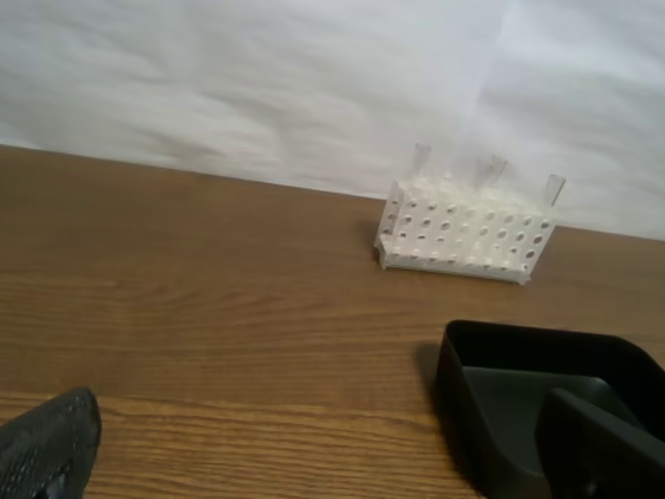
How much distance separates the camera from the rack @ <467, 232> in m? No need to be exact. Just the number. -> 0.48
The surface at <9, 112> — depth in m? No need to be exact. Just the number. -> 0.54
Is the surface at <549, 406> nearer to the point the photo was taken from than the surface at <337, 341>? (yes/no) -> yes
